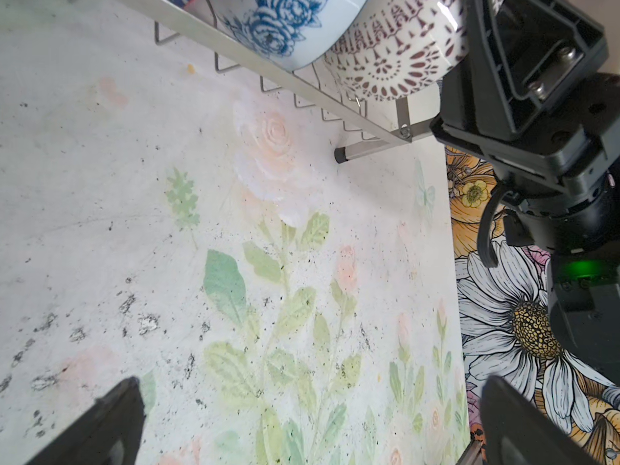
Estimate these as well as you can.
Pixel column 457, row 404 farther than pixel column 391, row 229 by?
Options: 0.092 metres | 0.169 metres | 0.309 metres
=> 0.169 metres
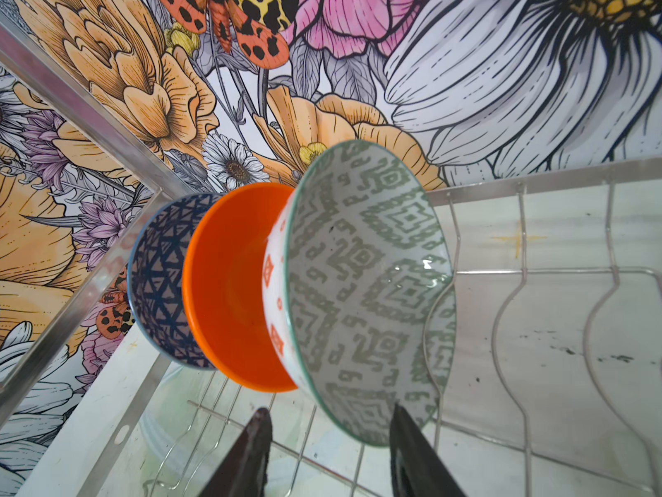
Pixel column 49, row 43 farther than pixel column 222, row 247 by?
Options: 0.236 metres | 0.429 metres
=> 0.236 metres
